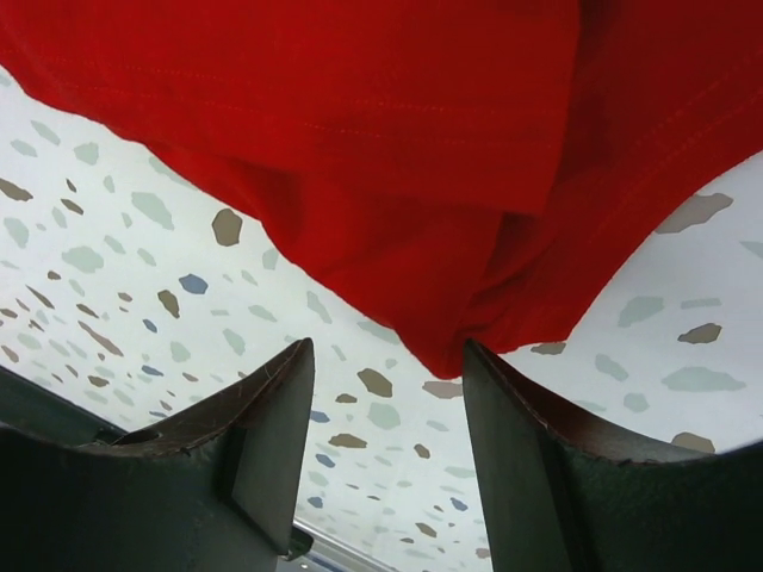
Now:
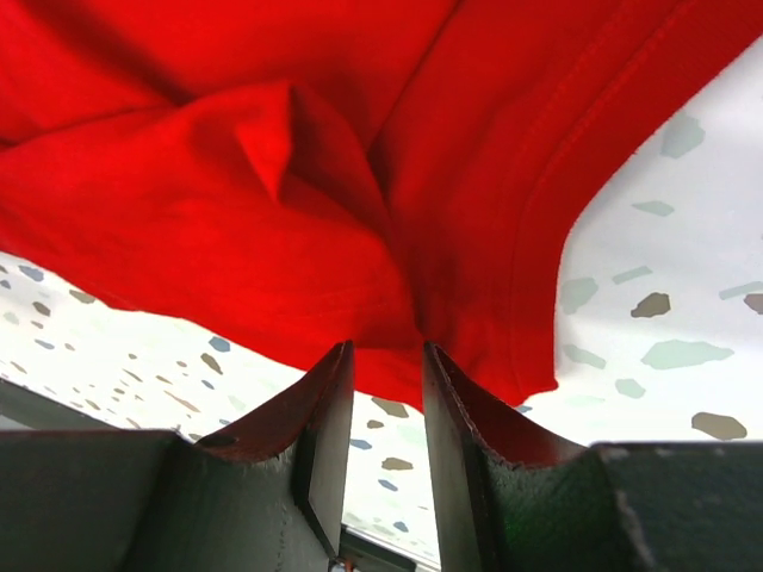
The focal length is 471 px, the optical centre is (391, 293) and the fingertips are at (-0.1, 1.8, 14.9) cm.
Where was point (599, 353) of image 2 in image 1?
[626, 367]
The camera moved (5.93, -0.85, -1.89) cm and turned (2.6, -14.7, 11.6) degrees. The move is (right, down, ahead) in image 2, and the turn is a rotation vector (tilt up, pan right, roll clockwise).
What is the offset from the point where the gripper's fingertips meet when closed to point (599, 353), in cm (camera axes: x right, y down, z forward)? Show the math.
Same point in image 1: (626, 367)
Lens distortion: small
Without the rotation = (626, 367) rotated by (-2.6, 14.7, -11.6) degrees = (821, 333)
Parallax in x = 821 - 599 = 222 px
Pixels from centre = 821 - 391 = 430 px
Depth = (focal length · move right - pixels from centre · move ahead) / parallax = (471 · 5.93 - 430 · (-1.89)) / 222 = (2793.03 - (-812.7)) / 222 = 3605.73 / 222 = 16.2 cm
Right of the camera = (x - centre x) · depth / focal length = (599 - 391) · 16.2 / 471 = 7.2 cm
Down from the camera = (y - centre y) · depth / focal length = (353 - 293) · 16.2 / 471 = 2.1 cm
Offset = (right, down, depth) - fingertips = (7.2, 2.1, 16.2) - (-0.1, 1.8, 14.9) = (7.3, 0.3, 1.3) cm
Between the fingers? no
